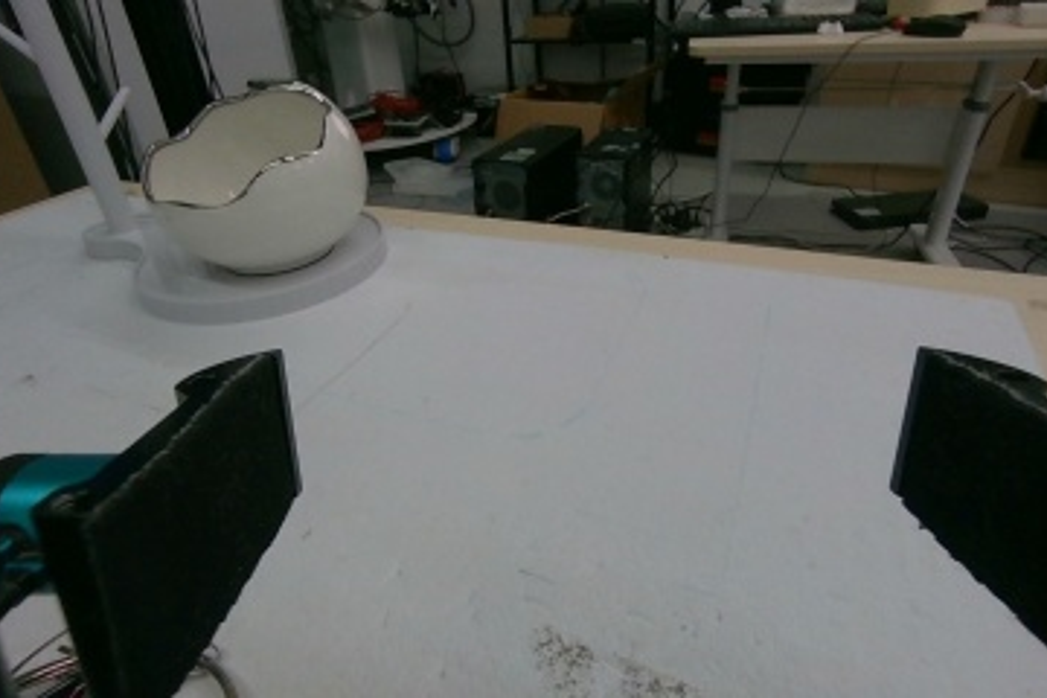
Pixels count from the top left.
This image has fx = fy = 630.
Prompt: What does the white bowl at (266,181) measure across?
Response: 12.4 cm.

